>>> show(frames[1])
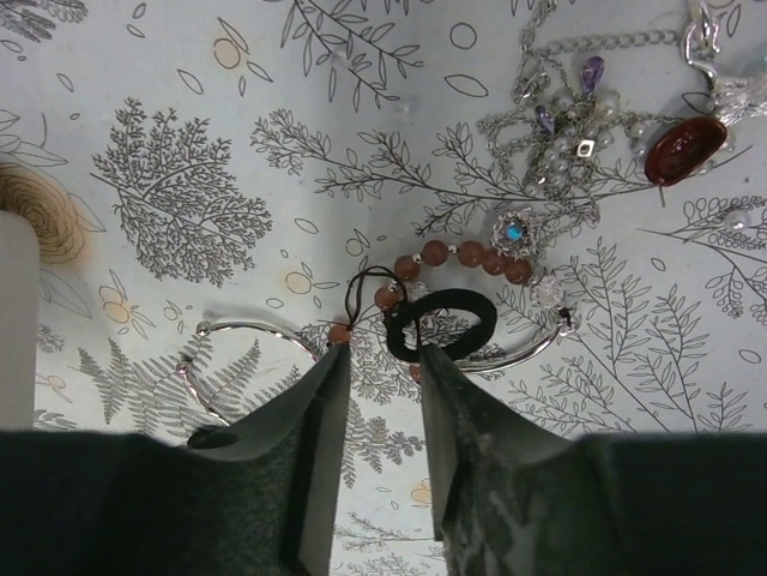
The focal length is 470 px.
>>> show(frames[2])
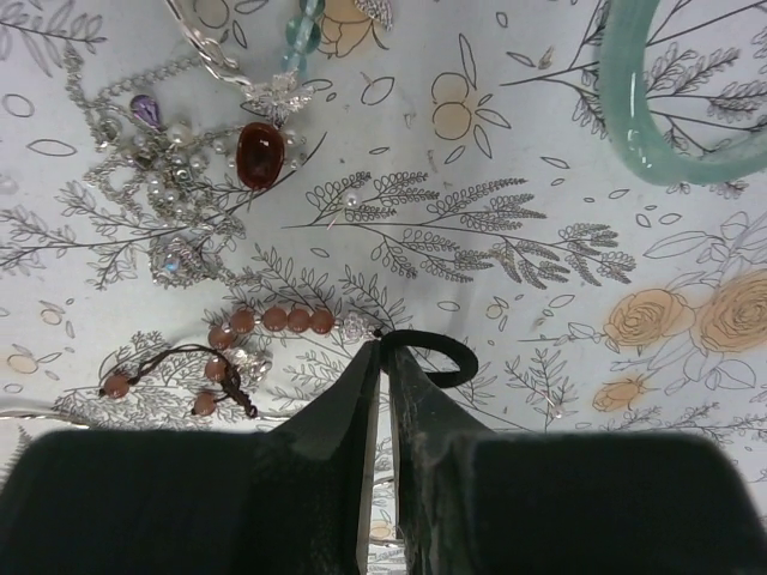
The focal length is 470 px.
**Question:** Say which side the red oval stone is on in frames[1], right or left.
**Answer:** right

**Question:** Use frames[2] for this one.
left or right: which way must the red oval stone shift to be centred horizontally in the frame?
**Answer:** right

